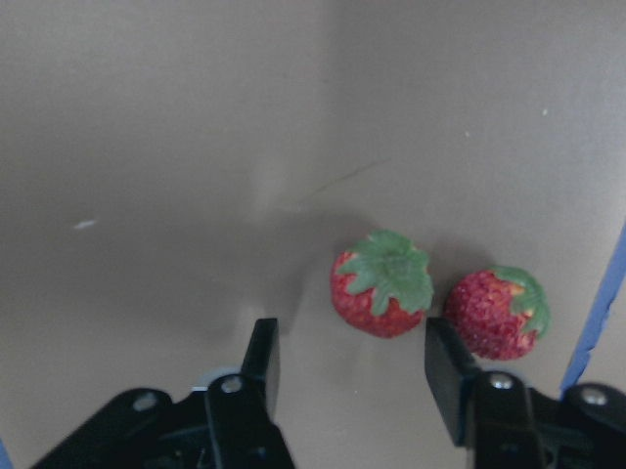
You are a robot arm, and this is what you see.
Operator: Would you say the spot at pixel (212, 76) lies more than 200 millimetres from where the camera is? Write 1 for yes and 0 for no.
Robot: 0
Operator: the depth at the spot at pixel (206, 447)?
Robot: 80 millimetres
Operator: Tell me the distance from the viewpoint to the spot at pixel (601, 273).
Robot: 178 millimetres
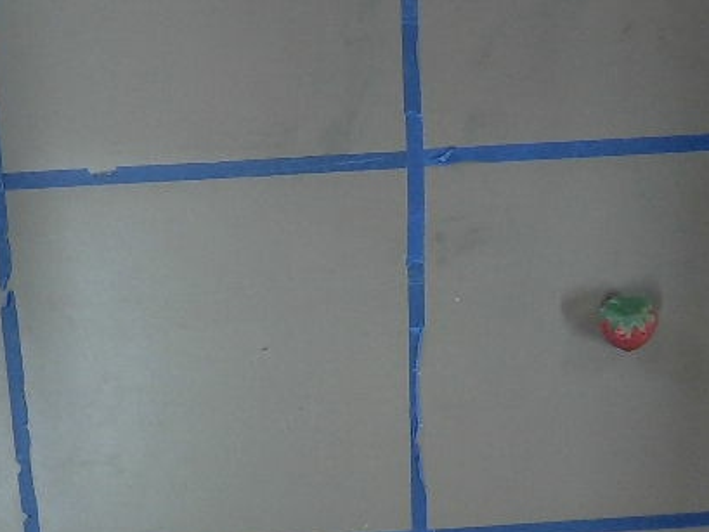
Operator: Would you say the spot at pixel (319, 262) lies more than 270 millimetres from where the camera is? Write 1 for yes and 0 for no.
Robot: 1
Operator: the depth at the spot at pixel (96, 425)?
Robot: 481 millimetres
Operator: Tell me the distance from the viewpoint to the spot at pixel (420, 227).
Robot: 485 millimetres
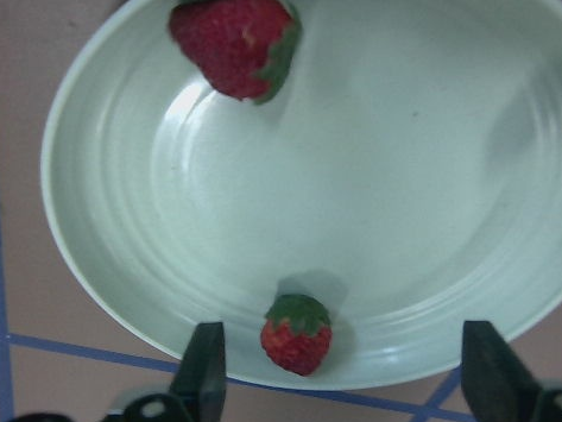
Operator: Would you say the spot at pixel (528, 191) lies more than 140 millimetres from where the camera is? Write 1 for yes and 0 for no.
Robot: 1
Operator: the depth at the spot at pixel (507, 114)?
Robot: 183 millimetres
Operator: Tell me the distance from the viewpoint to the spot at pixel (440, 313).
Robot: 242 millimetres
